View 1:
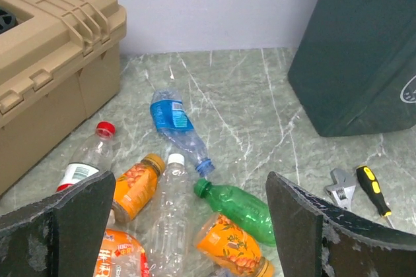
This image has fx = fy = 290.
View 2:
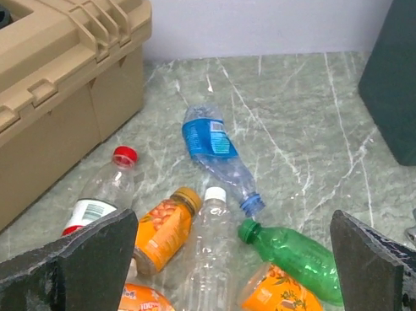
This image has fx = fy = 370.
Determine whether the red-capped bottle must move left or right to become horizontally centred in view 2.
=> Right
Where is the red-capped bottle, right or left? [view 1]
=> Left
